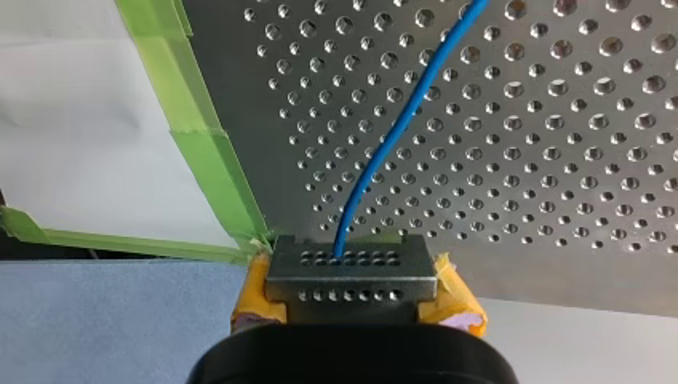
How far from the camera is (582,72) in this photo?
0.754ft

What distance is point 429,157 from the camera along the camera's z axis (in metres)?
0.291

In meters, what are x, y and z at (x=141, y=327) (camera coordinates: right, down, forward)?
(-0.219, 0.133, 0.530)

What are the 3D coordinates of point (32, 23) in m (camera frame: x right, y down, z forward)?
(-0.196, -0.116, 0.306)

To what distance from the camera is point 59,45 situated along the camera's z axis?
0.312 meters

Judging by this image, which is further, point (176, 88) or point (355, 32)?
point (176, 88)

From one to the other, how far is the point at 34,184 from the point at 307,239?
27.0cm

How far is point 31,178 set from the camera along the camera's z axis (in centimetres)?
44.3

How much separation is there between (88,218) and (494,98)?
39.1cm

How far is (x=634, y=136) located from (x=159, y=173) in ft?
1.049

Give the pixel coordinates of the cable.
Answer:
[400,120]

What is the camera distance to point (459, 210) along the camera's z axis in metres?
0.315

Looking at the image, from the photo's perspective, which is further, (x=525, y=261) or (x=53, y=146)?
(x=53, y=146)

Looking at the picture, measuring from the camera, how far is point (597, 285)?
329 millimetres

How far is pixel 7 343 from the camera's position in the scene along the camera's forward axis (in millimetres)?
570

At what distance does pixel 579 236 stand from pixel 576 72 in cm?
11.6

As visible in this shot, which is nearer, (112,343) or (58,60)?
(58,60)

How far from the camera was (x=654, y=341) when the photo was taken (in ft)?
1.188
